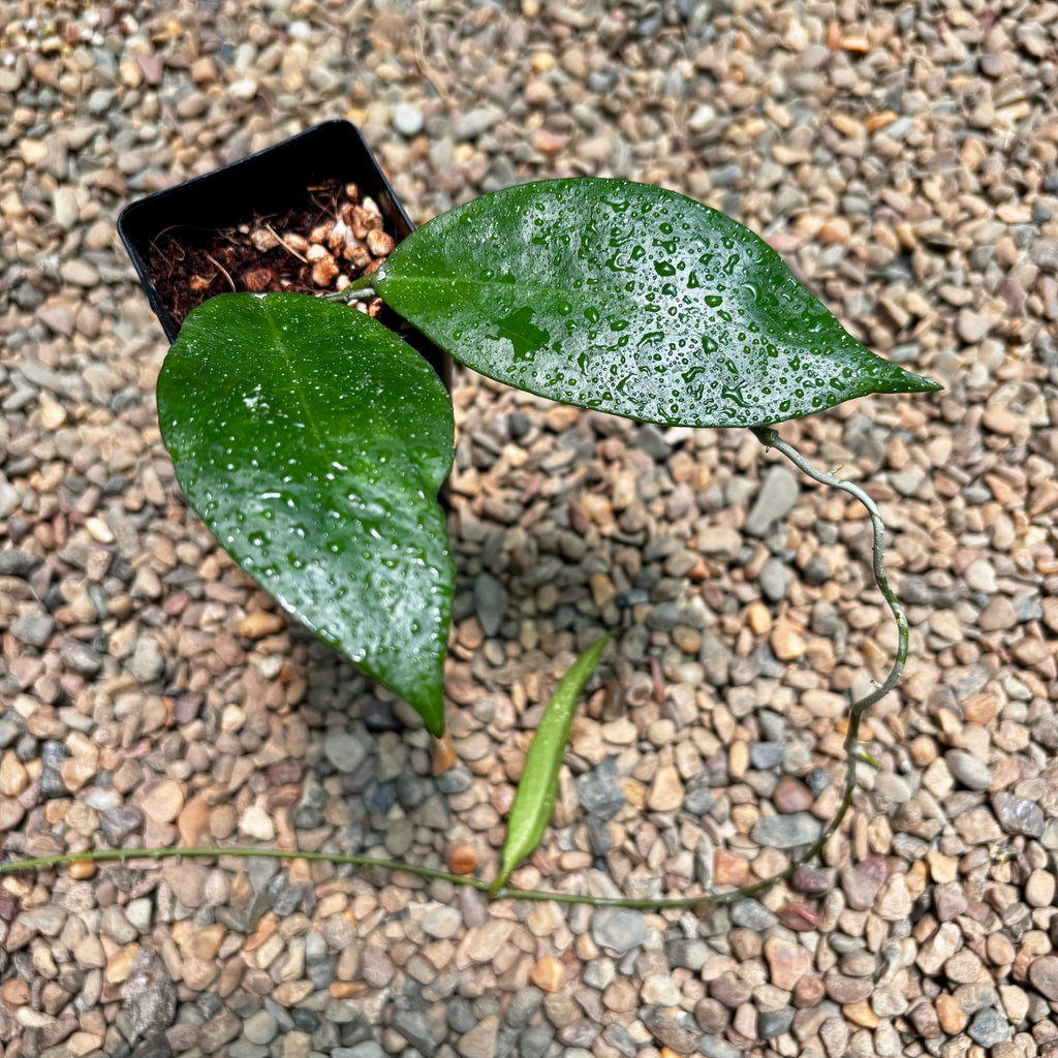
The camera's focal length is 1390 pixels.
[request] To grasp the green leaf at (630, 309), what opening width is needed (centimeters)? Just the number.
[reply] 5.3
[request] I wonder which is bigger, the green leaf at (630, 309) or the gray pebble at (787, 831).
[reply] green leaf
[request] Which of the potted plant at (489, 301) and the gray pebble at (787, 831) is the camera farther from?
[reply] gray pebble
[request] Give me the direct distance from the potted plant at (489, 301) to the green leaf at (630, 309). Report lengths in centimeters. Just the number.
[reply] 3.5
